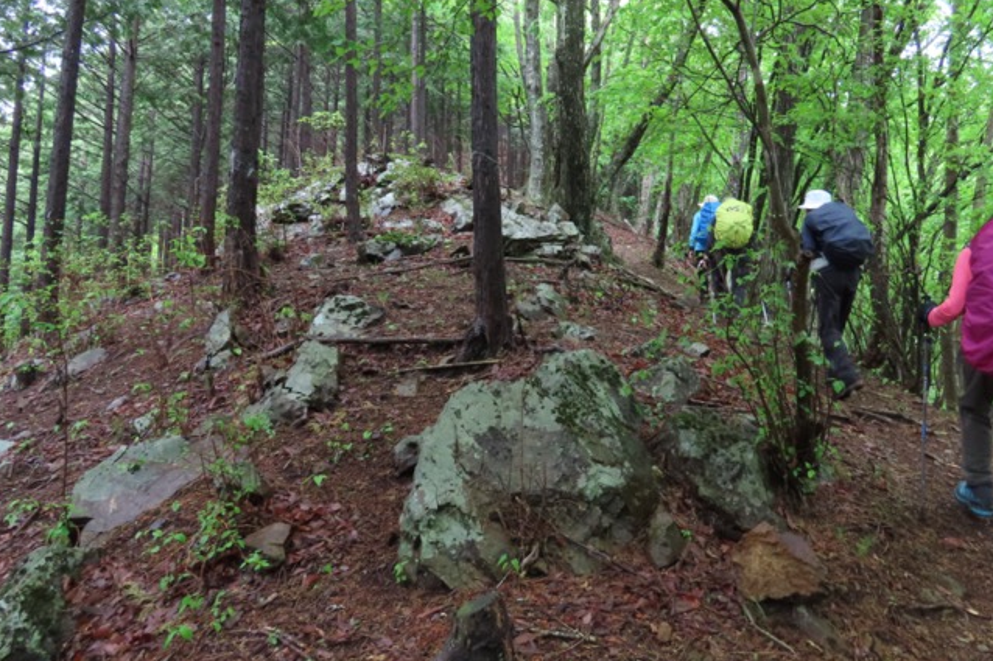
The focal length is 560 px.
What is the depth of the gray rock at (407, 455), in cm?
408.2
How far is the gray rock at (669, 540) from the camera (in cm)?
329.9
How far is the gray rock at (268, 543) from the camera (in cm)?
341.8
